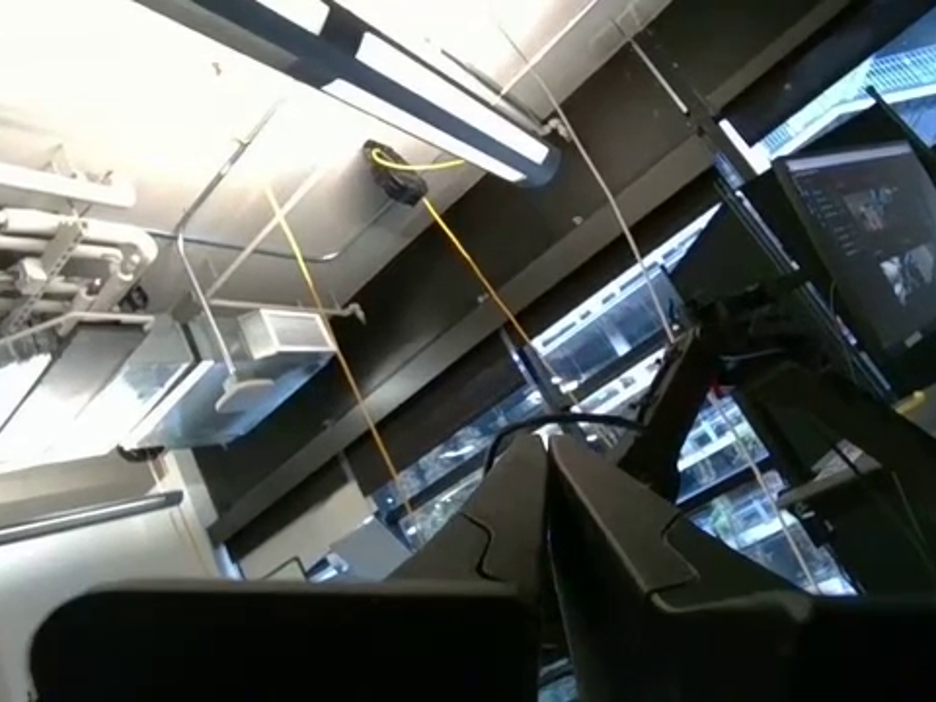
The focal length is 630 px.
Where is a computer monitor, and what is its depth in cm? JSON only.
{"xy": [890, 244], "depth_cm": 112.4}
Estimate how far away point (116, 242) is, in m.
2.930
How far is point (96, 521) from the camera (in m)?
4.183
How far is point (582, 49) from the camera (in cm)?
320.6
